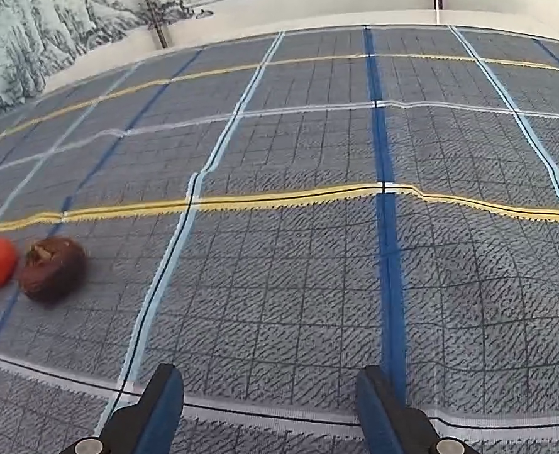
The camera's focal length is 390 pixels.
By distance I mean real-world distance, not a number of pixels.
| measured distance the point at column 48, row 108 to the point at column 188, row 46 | 22.2 cm. |
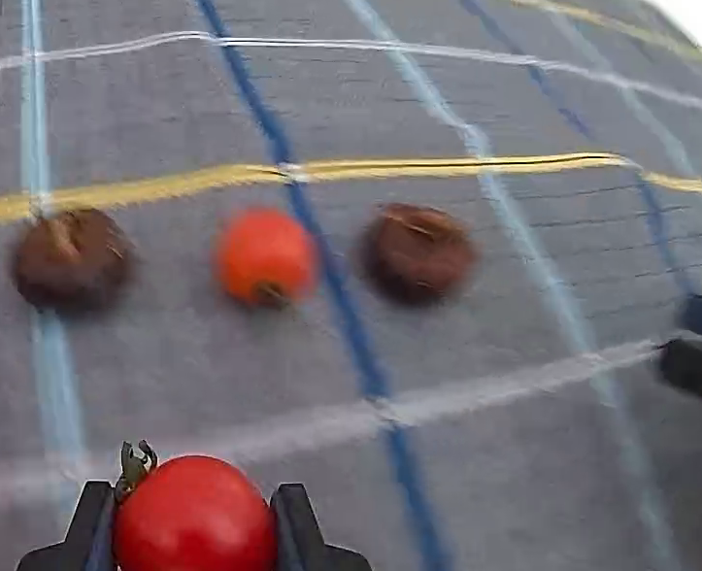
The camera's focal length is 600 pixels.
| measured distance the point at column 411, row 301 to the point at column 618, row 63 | 37.0 cm. |
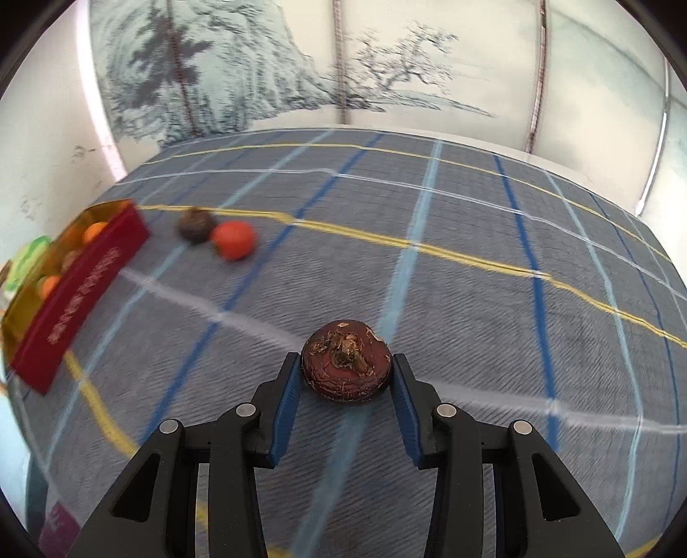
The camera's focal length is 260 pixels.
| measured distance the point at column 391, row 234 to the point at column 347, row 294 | 7.3 cm. |
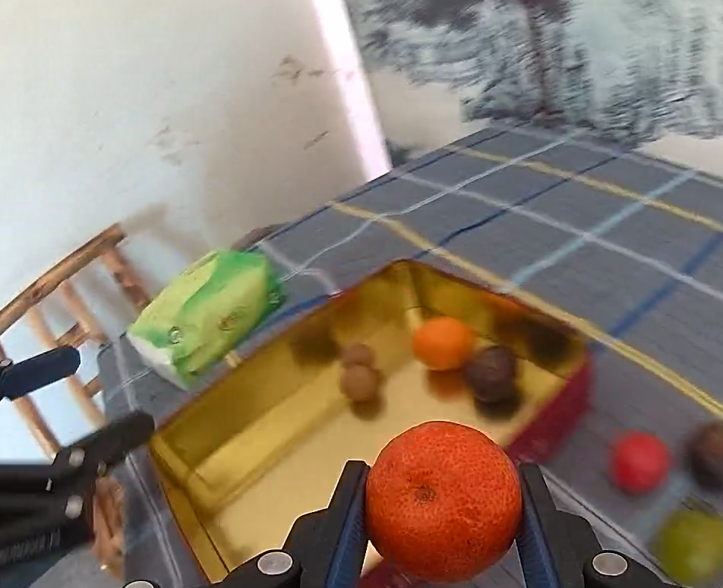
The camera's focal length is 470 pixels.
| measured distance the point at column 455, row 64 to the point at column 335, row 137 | 42.4 cm. |
